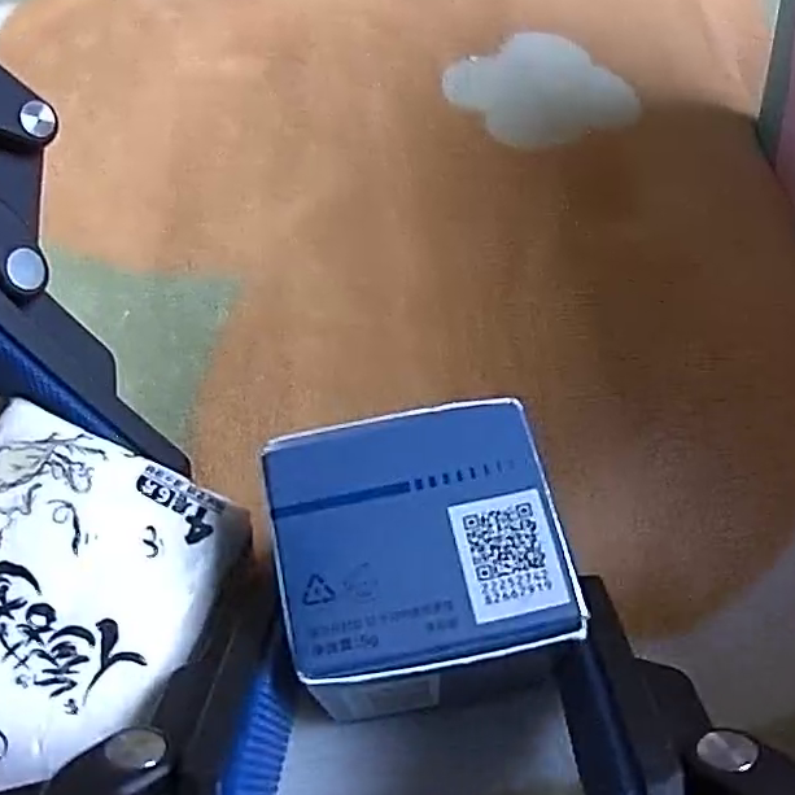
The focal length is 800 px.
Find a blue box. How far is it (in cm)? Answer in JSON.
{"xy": [424, 567], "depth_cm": 9.8}
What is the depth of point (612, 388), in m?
0.155
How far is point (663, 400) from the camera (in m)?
0.154
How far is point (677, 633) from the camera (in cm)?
13.1
